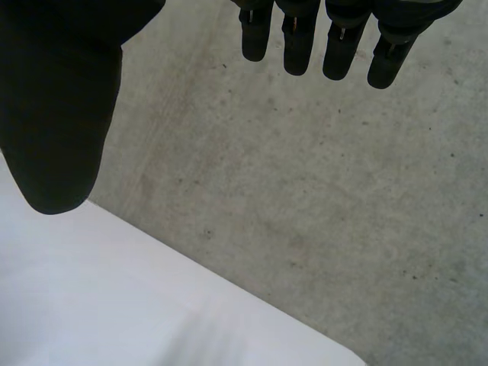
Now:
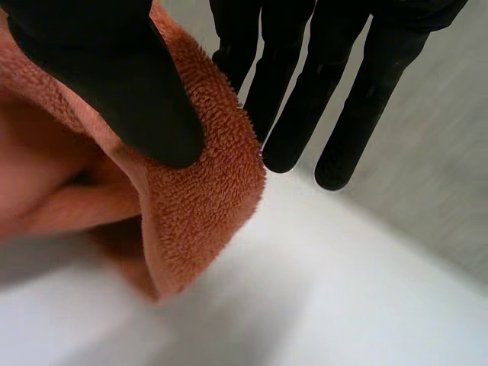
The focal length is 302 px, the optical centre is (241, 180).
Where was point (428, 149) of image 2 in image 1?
[252, 212]
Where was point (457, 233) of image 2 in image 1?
[279, 278]
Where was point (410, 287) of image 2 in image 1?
[231, 341]
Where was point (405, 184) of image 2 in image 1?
[239, 241]
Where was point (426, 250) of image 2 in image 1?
[260, 294]
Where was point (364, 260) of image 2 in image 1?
[193, 325]
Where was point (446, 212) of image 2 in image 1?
[270, 261]
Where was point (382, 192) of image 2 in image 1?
[222, 249]
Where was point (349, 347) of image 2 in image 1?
out of view
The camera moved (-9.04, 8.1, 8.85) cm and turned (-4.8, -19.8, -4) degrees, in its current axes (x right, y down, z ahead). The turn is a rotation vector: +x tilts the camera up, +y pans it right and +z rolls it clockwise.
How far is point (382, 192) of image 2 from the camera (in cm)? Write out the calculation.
Match in image 1: (222, 249)
Lens distortion: small
Without the rotation = (222, 249) rotated by (4.8, 19.8, 4) degrees = (324, 227)
Shift in x = 324 - 382 = -58 px
Pixels from centre = 324 - 241 = 83 px
Depth = (focal length × move right - pixels from centre × move ahead) / shift = (302 × (-9.04) - 83 × 8.85) / (-58) = (-2730.08 - 734.55) / (-58) = -3464.63 / (-58) = 59.7 cm
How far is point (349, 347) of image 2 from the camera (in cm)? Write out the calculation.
Match in image 1: out of view, so can't triangulate
Depth by eye ≈ 24.6 cm
